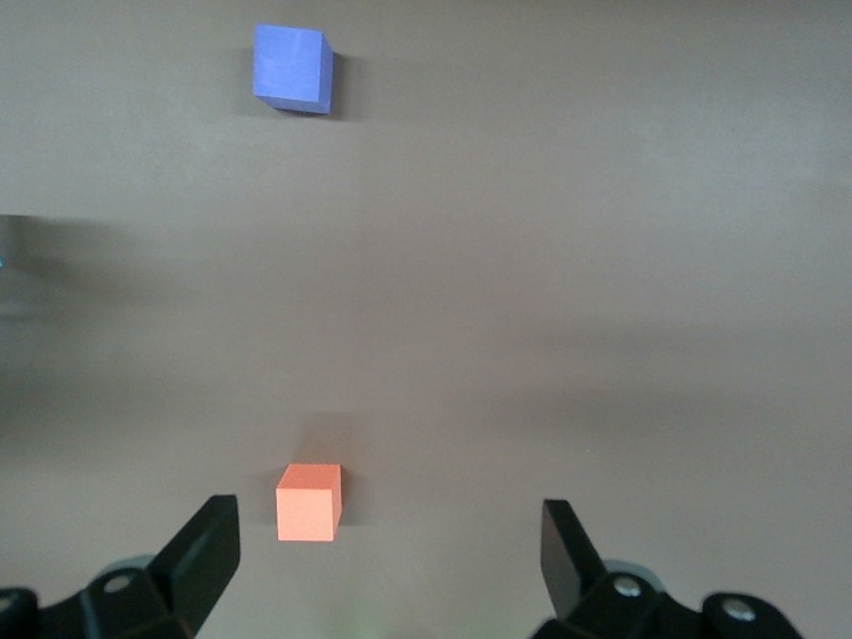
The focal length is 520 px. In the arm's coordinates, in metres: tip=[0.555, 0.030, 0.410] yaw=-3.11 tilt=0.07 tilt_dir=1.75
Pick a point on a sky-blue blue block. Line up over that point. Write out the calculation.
Sky-blue blue block: at (294, 59)
Going straight down, the gripper lands at: (411, 306)
Offset right in the picture ≈ -0.100 m
Offset up in the picture ≈ 0.237 m
Picture right, in the arm's axes = (cos(yaw), sin(yaw)) = (cos(-3.11), sin(-3.11)) = (-1.000, -0.032)
Picture up, in the arm's axes = (-sin(yaw), cos(yaw)) = (0.032, -1.000)
Move = offset right · picture right + offset up · picture up = -0.100 · (-1.000, -0.032) + 0.237 · (0.032, -1.000) = (0.108, -0.234) m
Target = tip + move = (0.555, 0.030) + (0.108, -0.234) = (0.663, -0.204) m
Length of the move = √(0.108² + (-0.234)²) = 0.258 m
Already lined up (within 0.02 m)? 0.258 ≥ 0.02, so no
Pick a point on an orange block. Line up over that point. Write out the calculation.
Orange block: at (309, 499)
Going straight down, the gripper lands at: (411, 306)
Offset right in the picture ≈ -0.113 m
Offset up in the picture ≈ -0.201 m
Picture right, in the arm's axes = (cos(yaw), sin(yaw)) = (cos(-3.11), sin(-3.11)) = (-1.000, -0.032)
Picture up, in the arm's axes = (-sin(yaw), cos(yaw)) = (0.032, -1.000)
Move = offset right · picture right + offset up · picture up = -0.113 · (-1.000, -0.032) + (-0.201) · (0.032, -1.000) = (0.107, 0.205) m
Target = tip + move = (0.555, 0.030) + (0.107, 0.205) = (0.662, 0.235) m
Length of the move = √(0.107² + 0.205²) = 0.231 m
Already lined up (within 0.02 m)? 0.231 ≥ 0.02, so no
